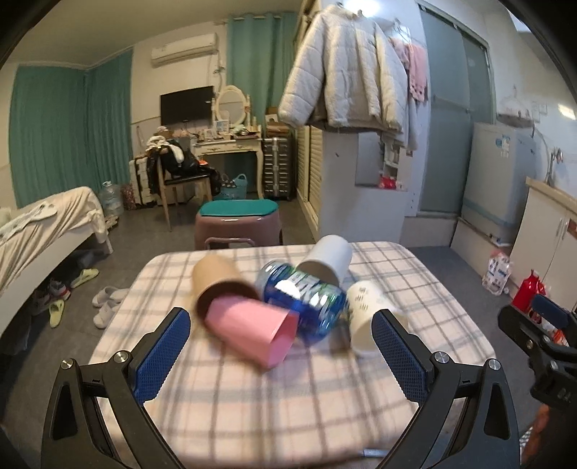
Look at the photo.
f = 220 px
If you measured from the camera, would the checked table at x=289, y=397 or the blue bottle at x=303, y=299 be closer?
The checked table
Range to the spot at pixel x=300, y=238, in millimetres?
1676 mm
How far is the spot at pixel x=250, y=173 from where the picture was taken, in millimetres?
2474 mm
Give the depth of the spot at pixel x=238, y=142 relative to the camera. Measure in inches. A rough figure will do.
84 in
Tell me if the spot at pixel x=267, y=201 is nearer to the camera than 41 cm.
No
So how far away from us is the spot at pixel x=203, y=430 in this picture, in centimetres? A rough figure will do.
16 cm
